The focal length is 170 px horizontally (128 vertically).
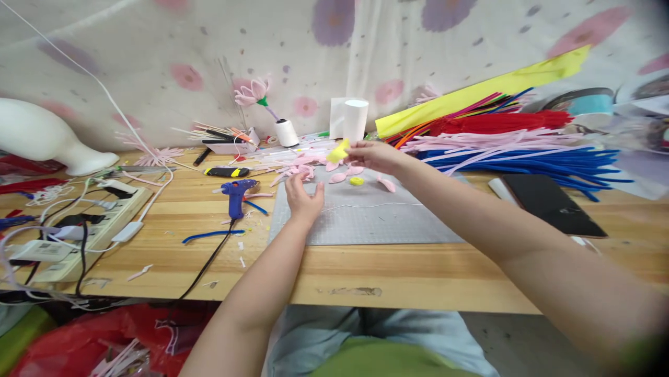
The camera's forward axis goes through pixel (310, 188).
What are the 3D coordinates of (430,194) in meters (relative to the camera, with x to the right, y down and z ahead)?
(0.188, 0.012, 0.260)

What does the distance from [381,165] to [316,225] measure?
20.1 cm

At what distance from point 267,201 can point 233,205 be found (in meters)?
0.07

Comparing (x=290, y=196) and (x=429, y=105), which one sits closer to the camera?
(x=290, y=196)

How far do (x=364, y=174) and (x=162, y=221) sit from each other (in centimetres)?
52.9

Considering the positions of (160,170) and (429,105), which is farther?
(160,170)

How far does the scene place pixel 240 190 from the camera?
373mm

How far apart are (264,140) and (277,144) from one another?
0.235ft

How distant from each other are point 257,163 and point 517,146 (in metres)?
0.65

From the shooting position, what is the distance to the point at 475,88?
428mm

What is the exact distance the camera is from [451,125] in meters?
0.38

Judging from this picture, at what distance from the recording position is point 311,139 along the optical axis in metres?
0.57

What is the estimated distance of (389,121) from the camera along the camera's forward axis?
1.593ft

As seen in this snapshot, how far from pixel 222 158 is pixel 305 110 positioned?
346 mm

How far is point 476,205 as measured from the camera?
0.22 m

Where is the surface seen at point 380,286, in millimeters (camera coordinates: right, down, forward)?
(110, 204, 259)

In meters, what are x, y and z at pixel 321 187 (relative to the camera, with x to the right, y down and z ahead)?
(0.021, -0.002, 0.321)

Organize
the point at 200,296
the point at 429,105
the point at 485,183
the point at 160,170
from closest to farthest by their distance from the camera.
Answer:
1. the point at 200,296
2. the point at 485,183
3. the point at 429,105
4. the point at 160,170

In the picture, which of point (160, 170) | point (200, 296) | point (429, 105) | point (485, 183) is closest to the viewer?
point (200, 296)

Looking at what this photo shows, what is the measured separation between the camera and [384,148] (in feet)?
0.94

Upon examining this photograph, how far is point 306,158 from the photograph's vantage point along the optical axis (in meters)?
0.47

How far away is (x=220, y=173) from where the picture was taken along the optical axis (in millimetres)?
494

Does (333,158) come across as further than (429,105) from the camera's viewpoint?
No
